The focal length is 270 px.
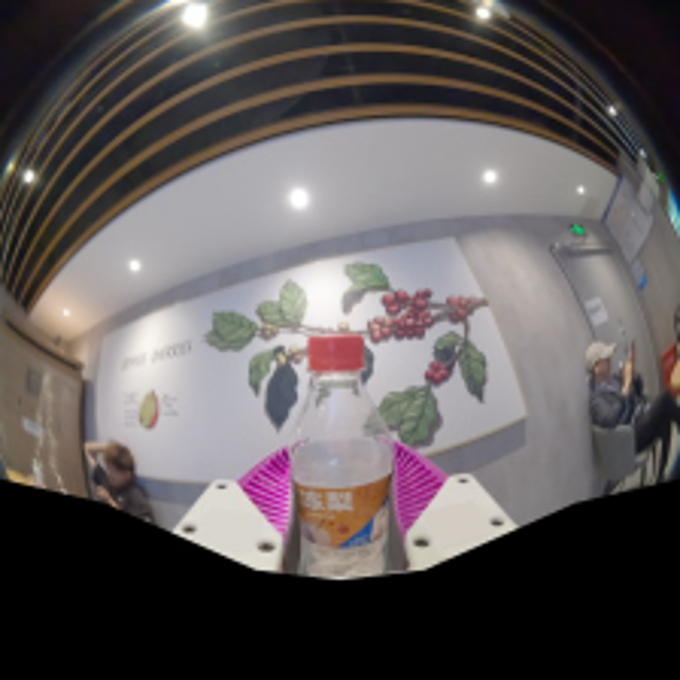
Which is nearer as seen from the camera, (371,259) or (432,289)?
(432,289)

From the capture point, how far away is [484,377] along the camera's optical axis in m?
1.22

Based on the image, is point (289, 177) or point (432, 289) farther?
point (432, 289)

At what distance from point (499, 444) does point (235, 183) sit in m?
1.97

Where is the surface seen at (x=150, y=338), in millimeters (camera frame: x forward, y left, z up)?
(1580, 1392, 2)

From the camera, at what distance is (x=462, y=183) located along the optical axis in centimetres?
142.5

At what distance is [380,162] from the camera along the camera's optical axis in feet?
4.10

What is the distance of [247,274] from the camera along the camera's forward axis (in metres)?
1.70

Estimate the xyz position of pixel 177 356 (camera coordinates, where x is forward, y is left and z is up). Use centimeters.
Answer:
(148.6, 105.1, -11.6)

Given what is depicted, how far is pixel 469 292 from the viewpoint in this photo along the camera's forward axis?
141.4cm

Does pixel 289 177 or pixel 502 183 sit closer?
pixel 289 177

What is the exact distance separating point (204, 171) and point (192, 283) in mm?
922

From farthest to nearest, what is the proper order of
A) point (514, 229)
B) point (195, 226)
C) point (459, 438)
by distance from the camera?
1. point (514, 229)
2. point (195, 226)
3. point (459, 438)

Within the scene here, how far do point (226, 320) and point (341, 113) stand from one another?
134.5 centimetres

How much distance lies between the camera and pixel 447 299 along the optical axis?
1.41 metres

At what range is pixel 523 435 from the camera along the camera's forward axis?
1.09 m

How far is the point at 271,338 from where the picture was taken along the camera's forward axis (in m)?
1.45

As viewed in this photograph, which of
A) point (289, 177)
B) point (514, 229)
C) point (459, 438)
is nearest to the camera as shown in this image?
point (459, 438)

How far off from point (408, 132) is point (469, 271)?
0.92 meters

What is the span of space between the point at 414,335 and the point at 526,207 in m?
1.67

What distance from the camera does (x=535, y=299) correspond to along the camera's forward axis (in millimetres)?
1385

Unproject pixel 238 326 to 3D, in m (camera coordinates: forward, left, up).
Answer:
(1.507, 0.608, 0.074)

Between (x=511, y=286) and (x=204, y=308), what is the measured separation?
6.628ft
